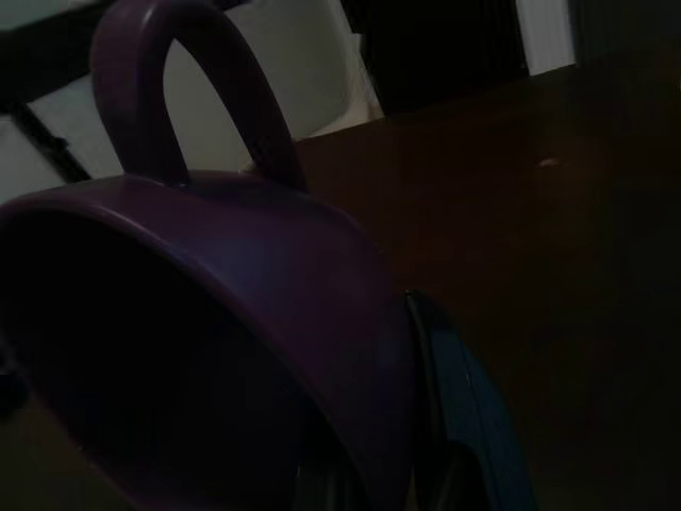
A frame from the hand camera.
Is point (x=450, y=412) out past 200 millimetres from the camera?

No

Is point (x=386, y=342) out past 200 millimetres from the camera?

No

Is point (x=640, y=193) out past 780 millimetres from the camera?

No

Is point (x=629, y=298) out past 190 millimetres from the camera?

Yes

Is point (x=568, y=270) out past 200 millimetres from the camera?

Yes

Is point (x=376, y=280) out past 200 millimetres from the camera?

No

